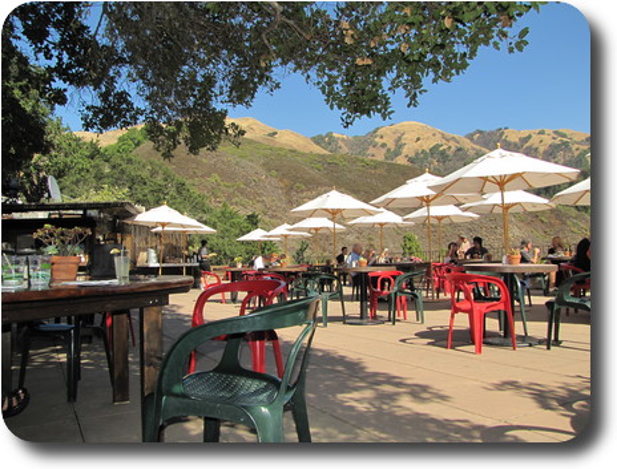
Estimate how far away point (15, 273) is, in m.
1.833
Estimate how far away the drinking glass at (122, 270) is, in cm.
217.0
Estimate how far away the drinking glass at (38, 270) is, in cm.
188.0
